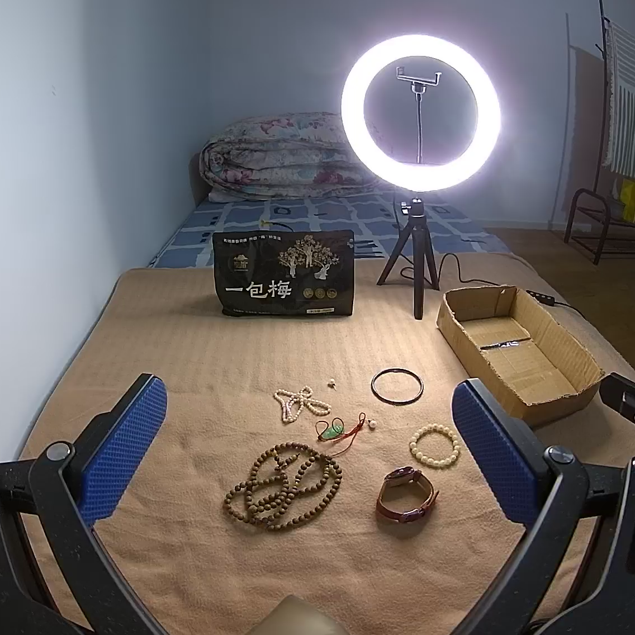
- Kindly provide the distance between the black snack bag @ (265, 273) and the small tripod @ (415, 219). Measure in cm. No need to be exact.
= 27
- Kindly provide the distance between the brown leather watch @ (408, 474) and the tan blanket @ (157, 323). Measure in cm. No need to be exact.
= 47
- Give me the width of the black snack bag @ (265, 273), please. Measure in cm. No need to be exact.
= 14
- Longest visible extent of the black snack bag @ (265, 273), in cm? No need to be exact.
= 23
